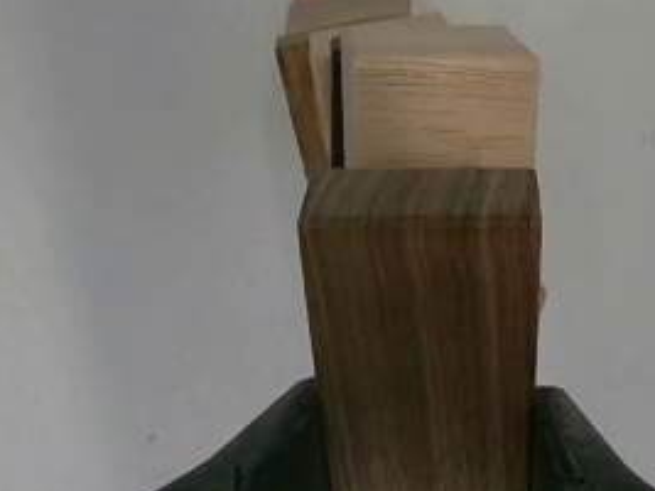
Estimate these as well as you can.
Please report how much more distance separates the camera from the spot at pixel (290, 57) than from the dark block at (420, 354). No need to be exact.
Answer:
Roughly 0.09 m farther from the camera.
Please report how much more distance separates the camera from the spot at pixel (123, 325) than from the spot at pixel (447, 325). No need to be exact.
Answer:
Roughly 0.22 m farther from the camera.
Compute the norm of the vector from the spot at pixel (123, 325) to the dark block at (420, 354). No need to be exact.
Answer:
It's about 0.23 m.
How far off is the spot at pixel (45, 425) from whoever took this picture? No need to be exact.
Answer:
The depth is 0.37 m.
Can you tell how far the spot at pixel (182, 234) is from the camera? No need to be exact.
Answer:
Close to 0.34 m.
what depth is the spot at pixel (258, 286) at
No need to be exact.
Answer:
It's 0.34 m away.
